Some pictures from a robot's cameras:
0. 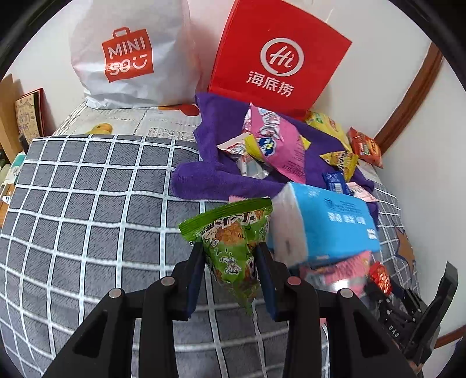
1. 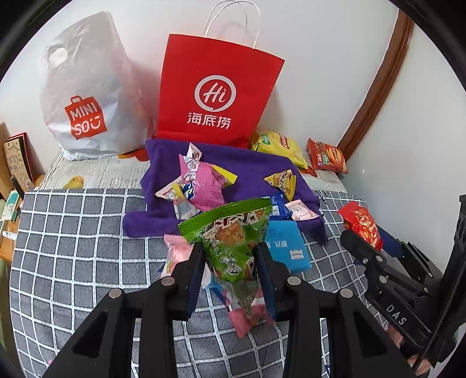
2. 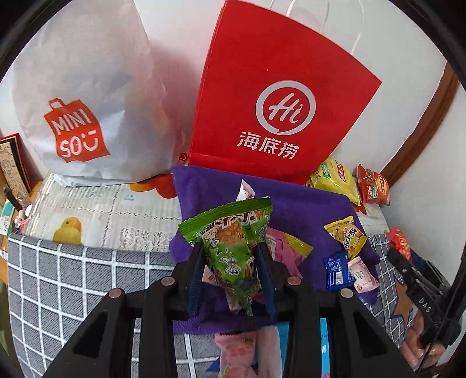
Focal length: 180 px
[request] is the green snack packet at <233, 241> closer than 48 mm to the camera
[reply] No
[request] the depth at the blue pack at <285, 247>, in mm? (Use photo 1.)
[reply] 245
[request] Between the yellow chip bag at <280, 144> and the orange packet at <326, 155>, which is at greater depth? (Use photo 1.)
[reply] orange packet
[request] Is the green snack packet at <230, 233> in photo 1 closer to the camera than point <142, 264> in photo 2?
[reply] Yes
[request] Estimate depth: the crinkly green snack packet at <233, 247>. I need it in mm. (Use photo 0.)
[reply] 101
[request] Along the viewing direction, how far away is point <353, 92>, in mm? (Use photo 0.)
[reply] 391
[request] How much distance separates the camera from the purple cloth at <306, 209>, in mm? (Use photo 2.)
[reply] 318
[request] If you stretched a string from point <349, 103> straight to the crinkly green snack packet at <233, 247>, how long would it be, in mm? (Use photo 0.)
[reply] 618
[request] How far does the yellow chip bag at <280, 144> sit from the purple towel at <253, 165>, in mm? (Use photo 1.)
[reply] 121
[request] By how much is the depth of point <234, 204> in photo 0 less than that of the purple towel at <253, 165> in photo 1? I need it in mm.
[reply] 314
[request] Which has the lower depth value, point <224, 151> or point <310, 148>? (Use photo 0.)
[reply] point <224, 151>
